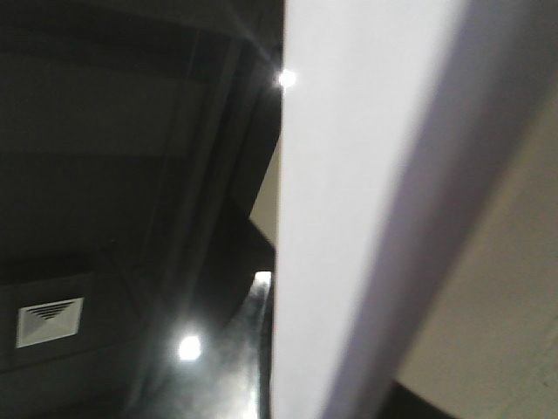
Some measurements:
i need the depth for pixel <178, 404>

61 mm

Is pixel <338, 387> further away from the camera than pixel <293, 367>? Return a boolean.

false

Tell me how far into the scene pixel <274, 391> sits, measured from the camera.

109 mm

